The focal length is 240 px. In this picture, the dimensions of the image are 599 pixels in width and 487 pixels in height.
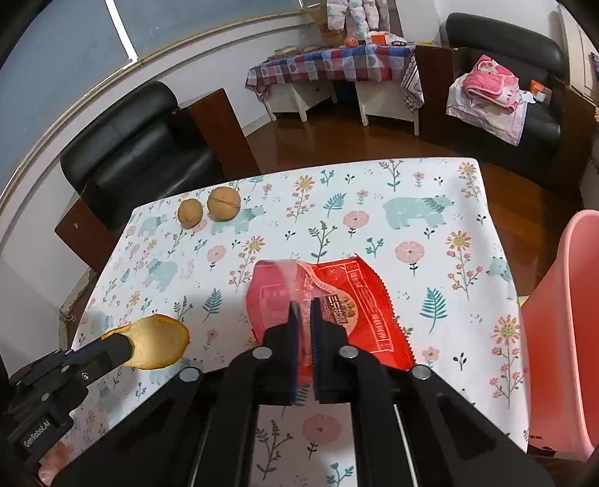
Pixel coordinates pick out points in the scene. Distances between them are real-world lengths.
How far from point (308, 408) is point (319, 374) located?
3.15 inches

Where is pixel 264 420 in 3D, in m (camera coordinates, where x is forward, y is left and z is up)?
(0.119, 0.023, -0.113)

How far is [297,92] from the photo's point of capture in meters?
1.452

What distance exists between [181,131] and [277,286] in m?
1.128

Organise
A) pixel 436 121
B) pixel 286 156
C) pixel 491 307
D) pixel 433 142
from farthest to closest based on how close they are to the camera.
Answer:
pixel 286 156 > pixel 433 142 > pixel 436 121 > pixel 491 307

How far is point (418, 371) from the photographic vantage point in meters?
0.061

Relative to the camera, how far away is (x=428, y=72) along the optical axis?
2.407 ft

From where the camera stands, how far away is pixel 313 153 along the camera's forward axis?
4.170ft

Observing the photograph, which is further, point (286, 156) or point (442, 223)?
point (286, 156)

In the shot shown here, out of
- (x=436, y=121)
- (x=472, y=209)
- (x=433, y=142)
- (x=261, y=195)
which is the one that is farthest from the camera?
(x=433, y=142)

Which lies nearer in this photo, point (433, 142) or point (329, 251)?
point (329, 251)

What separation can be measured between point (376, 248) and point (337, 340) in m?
0.111

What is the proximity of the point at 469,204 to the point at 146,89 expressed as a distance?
1566 mm

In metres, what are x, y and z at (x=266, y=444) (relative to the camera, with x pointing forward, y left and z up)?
(0.108, 0.022, -0.127)

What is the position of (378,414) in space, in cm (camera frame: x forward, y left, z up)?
(4.6, -2.0, -4.3)

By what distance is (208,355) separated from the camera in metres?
0.160

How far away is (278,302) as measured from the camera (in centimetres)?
12.9

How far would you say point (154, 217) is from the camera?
1.041ft

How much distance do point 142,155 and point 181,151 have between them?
259 mm

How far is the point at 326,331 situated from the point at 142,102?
4.910ft

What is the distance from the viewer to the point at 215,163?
903 mm

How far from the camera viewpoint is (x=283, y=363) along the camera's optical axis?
71 millimetres

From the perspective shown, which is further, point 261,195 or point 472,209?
point 261,195
